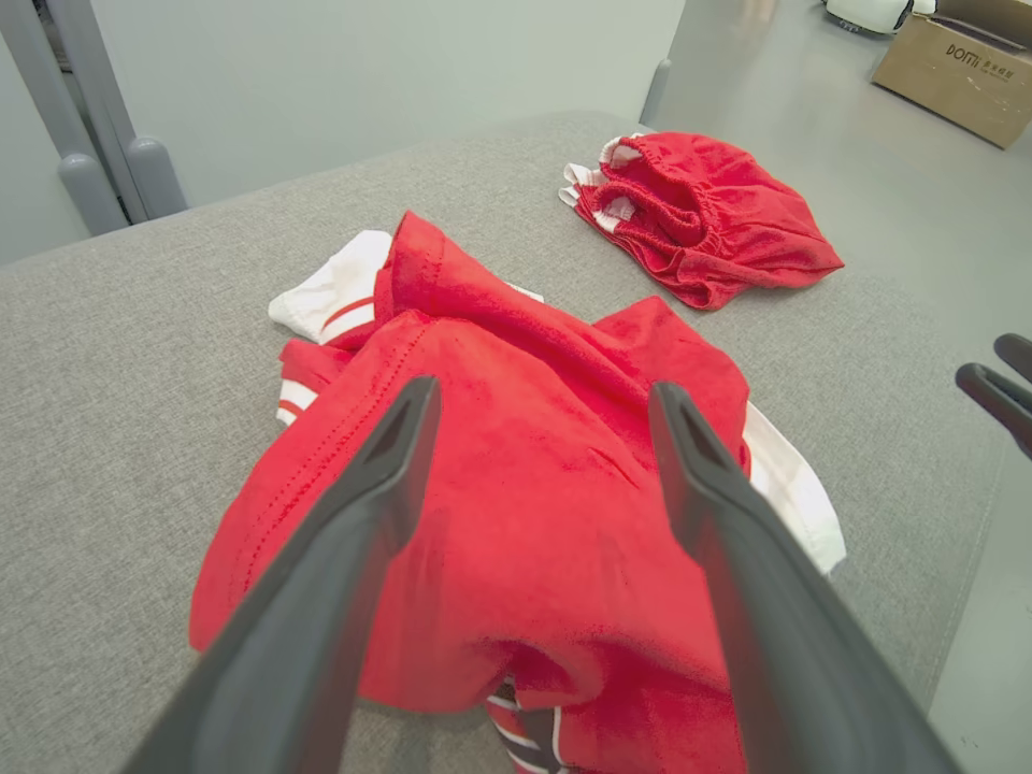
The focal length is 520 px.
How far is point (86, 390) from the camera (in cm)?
22.4
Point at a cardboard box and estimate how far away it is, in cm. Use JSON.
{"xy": [979, 60], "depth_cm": 177.9}
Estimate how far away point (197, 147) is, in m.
0.62
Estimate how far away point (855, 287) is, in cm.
41.2
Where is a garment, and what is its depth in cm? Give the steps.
Position in the image: (678, 197)
Endpoints: (612, 141), (788, 288)
Apparent size = sqrt((788 - 612)^2 + (288 - 141)^2) = 229 px
True size: about 16.1 cm
Depth = focal length * true size / apparent size = 520 * 16.1 / 229 = 36.6 cm
